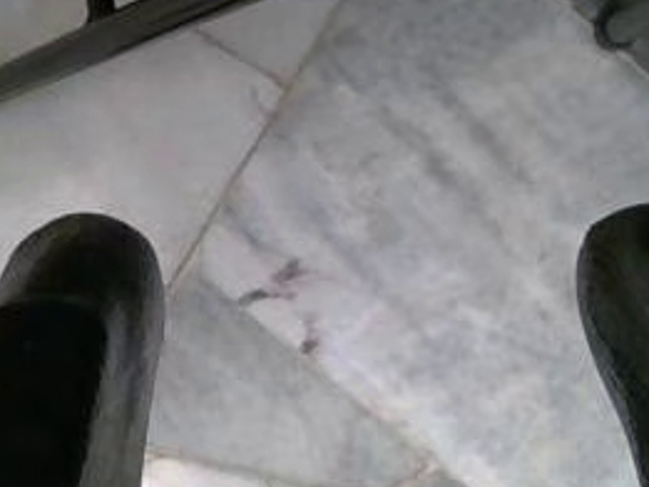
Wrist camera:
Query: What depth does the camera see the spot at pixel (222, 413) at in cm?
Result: 68.7 centimeters
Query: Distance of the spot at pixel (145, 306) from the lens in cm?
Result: 9.0 centimeters
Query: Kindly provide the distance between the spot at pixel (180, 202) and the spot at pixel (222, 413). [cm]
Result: 14.7 centimeters
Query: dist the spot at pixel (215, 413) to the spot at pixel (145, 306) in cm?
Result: 60.9 centimeters
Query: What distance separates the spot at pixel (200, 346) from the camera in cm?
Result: 68.2 centimeters
